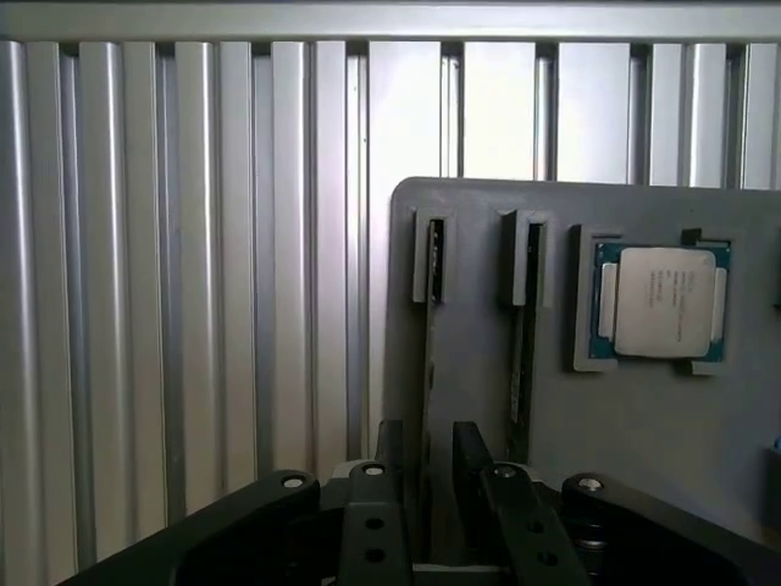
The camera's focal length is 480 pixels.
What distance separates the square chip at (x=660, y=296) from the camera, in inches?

7.2 in or so.

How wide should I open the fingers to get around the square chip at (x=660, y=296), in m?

Roughly 0.051 m.

